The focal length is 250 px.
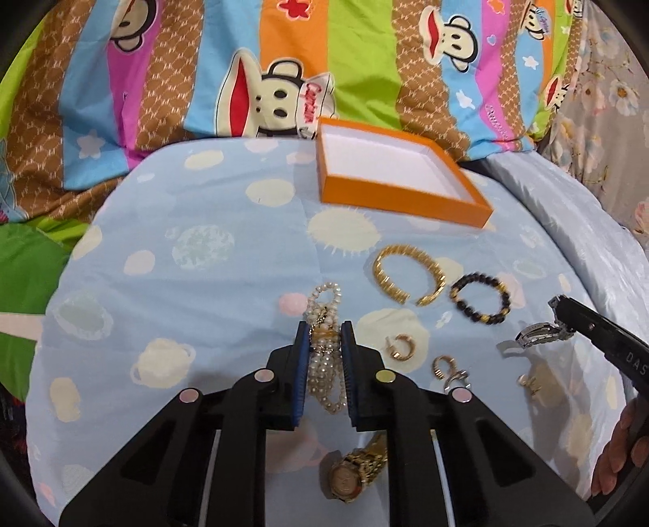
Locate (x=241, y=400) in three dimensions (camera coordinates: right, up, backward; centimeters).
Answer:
(-2.3, -3.9, -6.0)

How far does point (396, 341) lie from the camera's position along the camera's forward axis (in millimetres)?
153

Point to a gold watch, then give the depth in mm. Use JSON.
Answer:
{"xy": [357, 470], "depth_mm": 89}

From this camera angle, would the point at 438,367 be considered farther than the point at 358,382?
Yes

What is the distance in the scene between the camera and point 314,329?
0.409 feet

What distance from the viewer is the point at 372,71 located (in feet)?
1.196

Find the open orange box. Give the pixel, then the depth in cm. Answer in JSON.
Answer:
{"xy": [390, 191], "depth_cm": 22.9}

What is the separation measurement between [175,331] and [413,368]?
15.2 cm

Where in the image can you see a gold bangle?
(410, 274)

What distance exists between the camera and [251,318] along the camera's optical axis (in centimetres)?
14.9

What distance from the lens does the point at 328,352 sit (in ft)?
0.387

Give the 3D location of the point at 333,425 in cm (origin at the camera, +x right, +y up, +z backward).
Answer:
(0.5, -8.8, -11.4)

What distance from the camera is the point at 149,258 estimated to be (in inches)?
6.41

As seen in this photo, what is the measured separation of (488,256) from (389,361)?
0.180 metres

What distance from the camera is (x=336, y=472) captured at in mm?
92

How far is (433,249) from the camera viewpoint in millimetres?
221

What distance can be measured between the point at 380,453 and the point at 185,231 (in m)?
0.212

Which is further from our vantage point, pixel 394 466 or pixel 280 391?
pixel 280 391

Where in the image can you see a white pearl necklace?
(325, 365)

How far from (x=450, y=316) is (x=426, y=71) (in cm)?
53.8

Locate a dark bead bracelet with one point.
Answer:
(481,298)

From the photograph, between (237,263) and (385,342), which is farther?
(237,263)

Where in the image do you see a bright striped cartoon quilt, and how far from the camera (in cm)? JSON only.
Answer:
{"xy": [243, 81], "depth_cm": 31.9}
